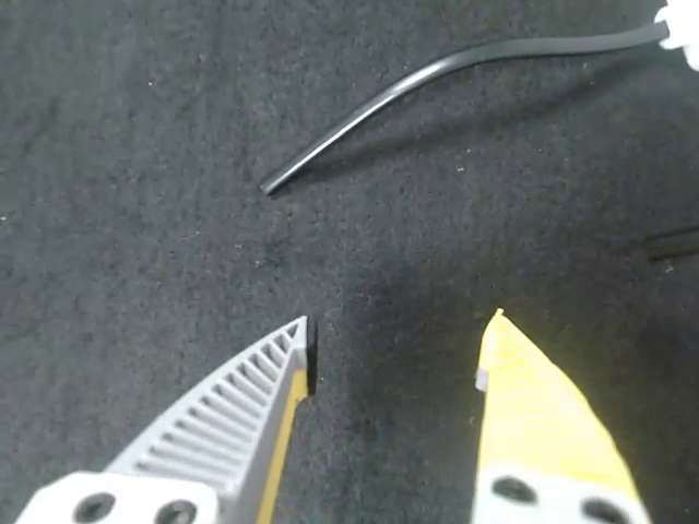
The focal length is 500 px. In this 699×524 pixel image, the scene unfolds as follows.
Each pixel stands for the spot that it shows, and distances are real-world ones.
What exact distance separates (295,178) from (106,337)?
0.077 m

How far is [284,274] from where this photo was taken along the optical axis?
154 millimetres

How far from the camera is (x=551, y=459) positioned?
0.260 feet

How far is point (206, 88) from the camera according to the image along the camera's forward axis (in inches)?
6.26

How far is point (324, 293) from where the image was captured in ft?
0.500

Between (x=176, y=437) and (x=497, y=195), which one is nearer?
(x=176, y=437)

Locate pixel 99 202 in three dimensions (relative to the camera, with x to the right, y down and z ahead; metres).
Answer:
(-0.076, -0.017, 0.159)

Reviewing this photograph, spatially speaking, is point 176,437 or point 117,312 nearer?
point 176,437

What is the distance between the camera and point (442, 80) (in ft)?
0.506

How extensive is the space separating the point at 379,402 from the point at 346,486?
27mm

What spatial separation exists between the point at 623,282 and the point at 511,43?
76mm

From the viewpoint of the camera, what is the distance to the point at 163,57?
0.527 ft

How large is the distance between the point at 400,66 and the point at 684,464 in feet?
0.477

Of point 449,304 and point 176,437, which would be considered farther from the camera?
point 449,304

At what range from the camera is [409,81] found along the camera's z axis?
0.448ft

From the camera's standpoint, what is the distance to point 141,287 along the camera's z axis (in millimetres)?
156

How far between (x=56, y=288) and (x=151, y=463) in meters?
0.100

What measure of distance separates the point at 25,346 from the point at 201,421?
0.331 ft

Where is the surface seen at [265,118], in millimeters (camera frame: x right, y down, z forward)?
(-23, -43, 157)

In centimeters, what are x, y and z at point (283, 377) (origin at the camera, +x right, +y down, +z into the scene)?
(-1.1, 2.5, 10.3)

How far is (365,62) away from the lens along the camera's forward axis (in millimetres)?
156
